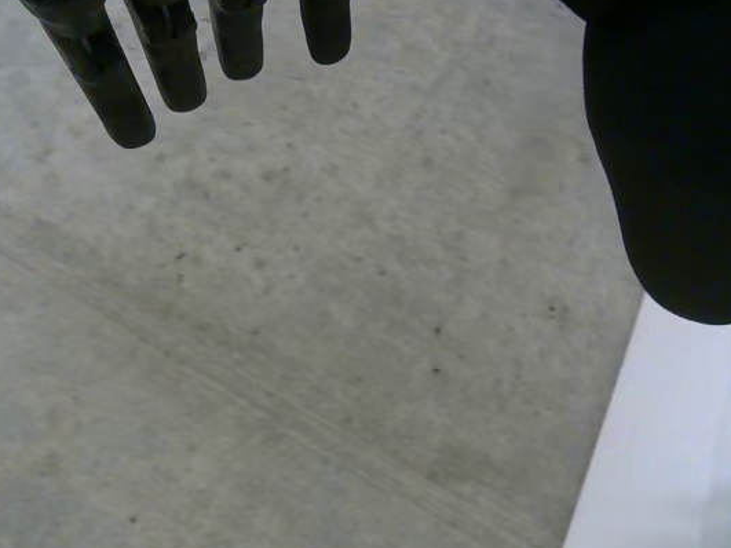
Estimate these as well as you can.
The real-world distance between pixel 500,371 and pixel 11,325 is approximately 459 millimeters.
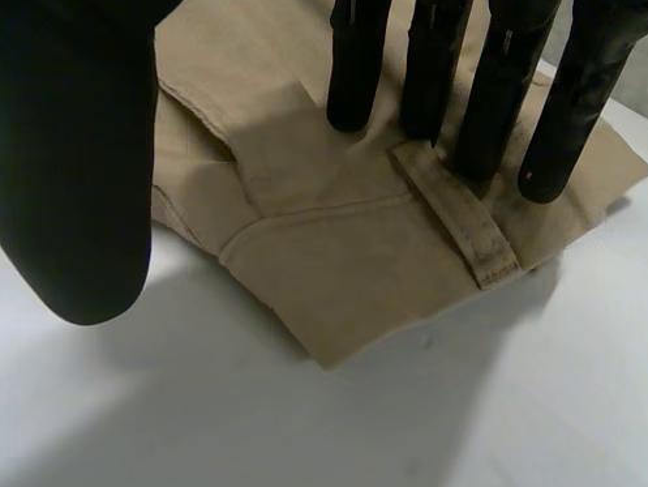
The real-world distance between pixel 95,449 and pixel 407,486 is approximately 68 millimeters.
